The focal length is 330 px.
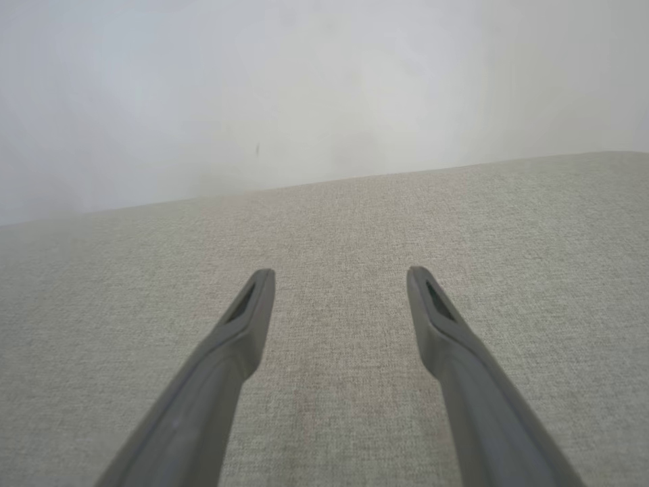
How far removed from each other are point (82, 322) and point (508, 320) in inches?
9.80

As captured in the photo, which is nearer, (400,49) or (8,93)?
(400,49)

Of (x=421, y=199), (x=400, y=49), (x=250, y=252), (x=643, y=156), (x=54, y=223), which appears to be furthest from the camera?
(x=400, y=49)

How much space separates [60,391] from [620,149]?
0.705 meters

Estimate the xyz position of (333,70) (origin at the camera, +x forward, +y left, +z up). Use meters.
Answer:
(0.459, -0.013, 0.240)

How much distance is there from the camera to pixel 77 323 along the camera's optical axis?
0.216 m

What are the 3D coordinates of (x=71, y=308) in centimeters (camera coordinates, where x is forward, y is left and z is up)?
(23.1, 16.9, -4.3)

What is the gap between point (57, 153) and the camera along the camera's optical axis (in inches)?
22.19

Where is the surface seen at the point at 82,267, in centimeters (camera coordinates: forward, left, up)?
(27.8, 19.4, -1.9)

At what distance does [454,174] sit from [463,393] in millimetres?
309

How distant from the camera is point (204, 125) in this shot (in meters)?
0.517

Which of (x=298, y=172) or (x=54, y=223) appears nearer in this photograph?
(x=54, y=223)

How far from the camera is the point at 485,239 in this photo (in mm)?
218

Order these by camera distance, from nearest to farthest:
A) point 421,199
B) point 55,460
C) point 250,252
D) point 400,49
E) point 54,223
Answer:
point 55,460
point 250,252
point 421,199
point 54,223
point 400,49

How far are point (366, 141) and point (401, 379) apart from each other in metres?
0.425

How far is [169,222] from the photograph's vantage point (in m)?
0.329

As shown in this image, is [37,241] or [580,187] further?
[37,241]

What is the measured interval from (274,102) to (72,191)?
1.307 ft

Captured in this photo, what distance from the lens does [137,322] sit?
20.7 centimetres

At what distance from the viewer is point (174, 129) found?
525 mm

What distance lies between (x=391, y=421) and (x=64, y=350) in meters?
0.188

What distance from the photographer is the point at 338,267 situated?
0.711ft

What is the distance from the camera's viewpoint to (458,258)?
0.206 m
